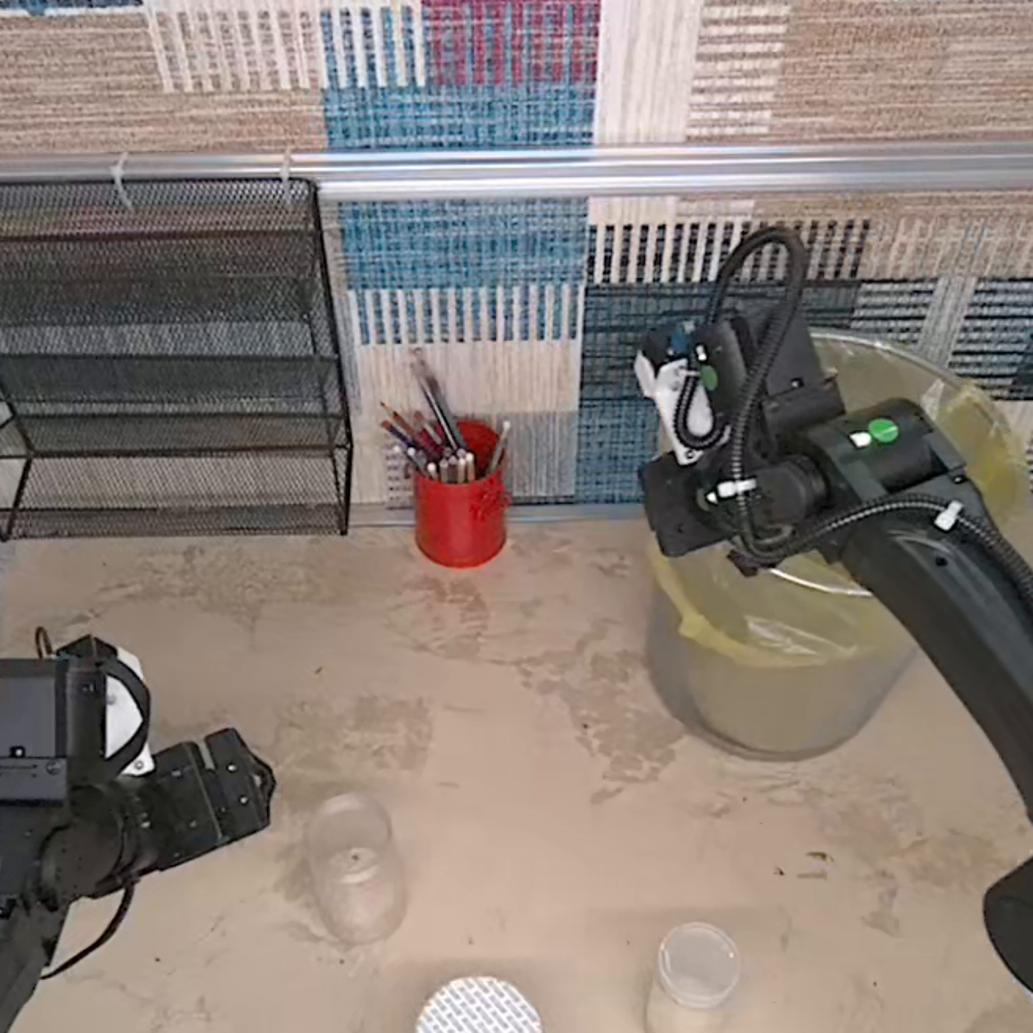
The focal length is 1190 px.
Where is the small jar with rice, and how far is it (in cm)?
(688, 1014), 84.9 cm
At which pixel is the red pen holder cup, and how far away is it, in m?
(459, 521), 1.160 m
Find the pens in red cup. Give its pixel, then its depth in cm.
(427, 445), 114.2 cm
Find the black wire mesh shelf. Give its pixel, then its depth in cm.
(121, 358), 112.4 cm
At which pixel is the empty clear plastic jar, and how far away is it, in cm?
(361, 894), 91.6 cm
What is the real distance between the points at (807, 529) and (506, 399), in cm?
58.1
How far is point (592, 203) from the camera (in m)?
1.01
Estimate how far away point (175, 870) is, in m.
0.72
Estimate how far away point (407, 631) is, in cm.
114.0
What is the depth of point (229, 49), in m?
0.89
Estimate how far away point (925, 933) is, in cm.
94.4
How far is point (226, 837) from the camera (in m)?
0.70
